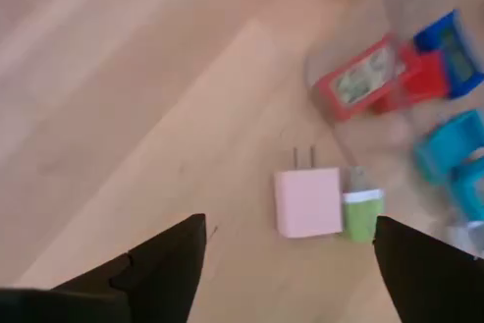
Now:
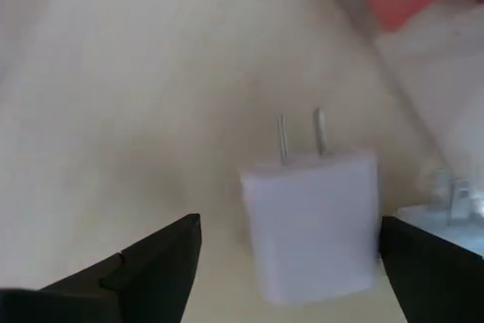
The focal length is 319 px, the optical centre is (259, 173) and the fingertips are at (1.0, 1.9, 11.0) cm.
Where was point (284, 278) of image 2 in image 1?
[294, 224]
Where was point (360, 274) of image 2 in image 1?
[335, 223]
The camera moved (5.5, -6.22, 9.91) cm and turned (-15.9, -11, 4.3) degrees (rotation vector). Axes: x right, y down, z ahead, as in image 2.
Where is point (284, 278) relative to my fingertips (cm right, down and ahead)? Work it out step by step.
Match in image 1: (294, 224)
Lens distortion: small
Corrected for the turn = (294, 224) rotated by (15.9, 11, -4.3) degrees = (359, 130)
Disparity in y = 130 - 278 = -148 px
Pixels from centre = 130 - 173 = -43 px
Depth = (focal length * move down - pixels from centre * move ahead) / disparity = (319 * (-6.22) - (-43) * 9.91) / (-148) = (-1984.18 - (-426.13)) / (-148) = -1558.05 / (-148) = 10.5 cm
Right of the camera = (x - centre x) * depth / focal length = (284 - 259) * 10.5 / 319 = 0.8 cm
Down from the camera = (y - centre y) * depth / focal length = (278 - 173) * 10.5 / 319 = 3.5 cm
From the fingertips = (right, down, depth) - fingertips = (0.8, 3.5, 10.5) - (1.0, 1.9, 11.0) = (-0.2, 1.6, -0.5) cm
If I closed now, would that point be between the fingertips? maybe
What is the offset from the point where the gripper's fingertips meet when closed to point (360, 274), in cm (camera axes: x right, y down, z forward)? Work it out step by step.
Match in image 1: (335, 223)
Lens distortion: small
Corrected for the turn = (335, 223) rotated by (15.9, 11, -4.3) degrees = (404, 125)
Disparity in y = 125 - 274 = -149 px
Pixels from centre = 125 - 173 = -48 px
Depth = (focal length * move down - pixels from centre * move ahead) / disparity = (319 * (-6.22) - (-48) * 9.91) / (-149) = (-1984.18 - (-475.68)) / (-149) = -1508.5 / (-149) = 10.1 cm
Right of the camera = (x - centre x) * depth / focal length = (360 - 259) * 10.1 / 319 = 3.2 cm
Down from the camera = (y - centre y) * depth / focal length = (274 - 173) * 10.1 / 319 = 3.2 cm
From the fingertips = (right, down, depth) - fingertips = (3.2, 3.2, 10.1) - (1.0, 1.9, 11.0) = (2.2, 1.3, -0.9) cm
If I closed now, would that point be between the fingertips? maybe
